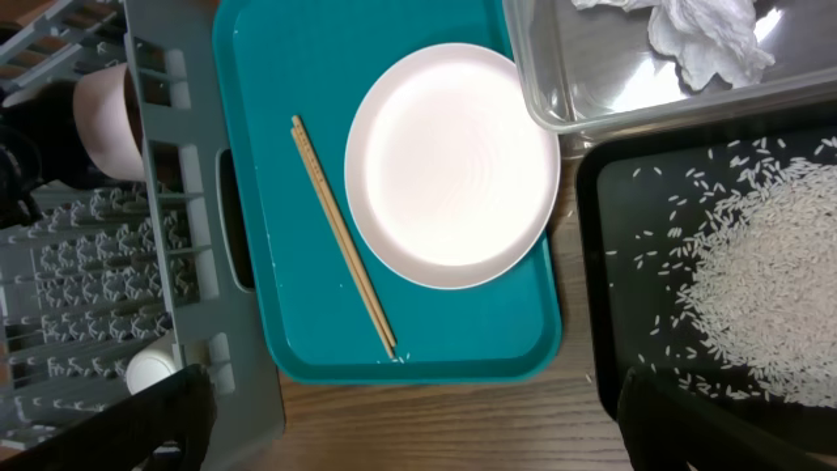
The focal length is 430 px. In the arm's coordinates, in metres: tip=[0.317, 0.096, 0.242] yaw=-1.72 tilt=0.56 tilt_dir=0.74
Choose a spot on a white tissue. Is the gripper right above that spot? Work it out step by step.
White tissue: at (701, 33)
Where the gripper would land: (561, 255)
Gap right in the image ≈ 0.076 m
Gap up in the image ≈ 0.133 m
Image right, in the arm's axes = (cos(yaw), sin(yaw)) = (cos(-1.72), sin(-1.72)) = (-0.149, -0.989)
Image up, in the arm's axes = (-sin(yaw), cos(yaw)) = (0.989, -0.149)
Move = gap right × image right + gap up × image up = 0.076 × (-0.149, -0.989) + 0.133 × (0.989, -0.149) = (0.120, -0.095) m
Target = tip + move = (0.317, 0.096) + (0.120, -0.095) = (0.437, 0.001) m
Distance to move = √(0.120² + (-0.095)²) = 0.153 m
Lined up (within 0.02 m)? 0.153 ≥ 0.02, so no
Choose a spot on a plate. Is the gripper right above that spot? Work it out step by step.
Plate: at (454, 158)
Where the gripper would land: (561, 255)
Gap right in the image ≈ -0.086 m
Gap up in the image ≈ 0.073 m
Image right, in the arm's axes = (cos(yaw), sin(yaw)) = (cos(-1.72), sin(-1.72)) = (-0.149, -0.989)
Image up, in the arm's axes = (-sin(yaw), cos(yaw)) = (0.989, -0.149)
Move = gap right × image right + gap up × image up = -0.086 × (-0.149, -0.989) + 0.073 × (0.989, -0.149) = (0.085, 0.074) m
Target = tip + move = (0.317, 0.096) + (0.085, 0.074) = (0.402, 0.170) m
Distance to move = √(0.085² + 0.074²) = 0.113 m
Lined up (within 0.02 m)? 0.113 ≥ 0.02, so no
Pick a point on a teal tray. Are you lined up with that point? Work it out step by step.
Teal tray: at (306, 51)
Where the gripper would land: (561, 255)
Gap right in the image ≈ -0.241 m
Gap up in the image ≈ 0.182 m
Image right, in the arm's axes = (cos(yaw), sin(yaw)) = (cos(-1.72), sin(-1.72)) = (-0.149, -0.989)
Image up, in the arm's axes = (-sin(yaw), cos(yaw)) = (0.989, -0.149)
Move = gap right × image right + gap up × image up = -0.241 × (-0.149, -0.989) + 0.182 × (0.989, -0.149) = (0.216, 0.211) m
Target = tip + move = (0.317, 0.096) + (0.216, 0.211) = (0.533, 0.307) m
Distance to move = √(0.216² + 0.211²) = 0.302 m
Lined up (within 0.02 m)? 0.302 ≥ 0.02, so no
